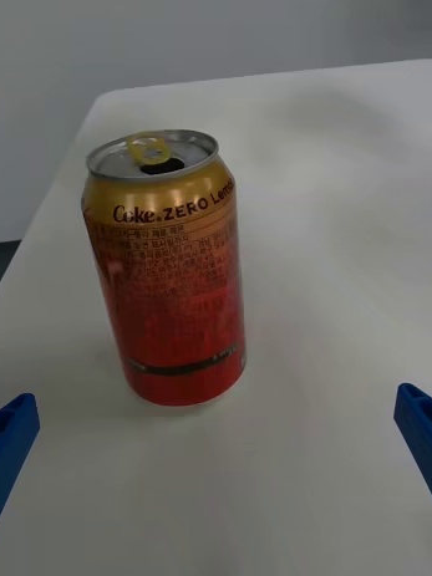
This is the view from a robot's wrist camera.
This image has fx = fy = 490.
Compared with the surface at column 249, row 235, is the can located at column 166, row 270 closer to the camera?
yes
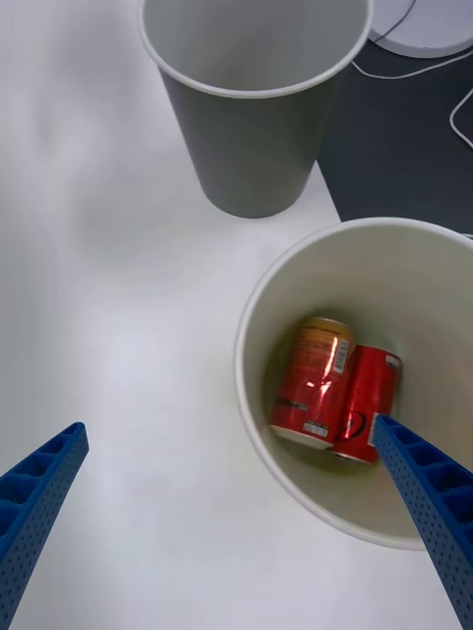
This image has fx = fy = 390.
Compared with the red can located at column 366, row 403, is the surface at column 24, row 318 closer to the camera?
no
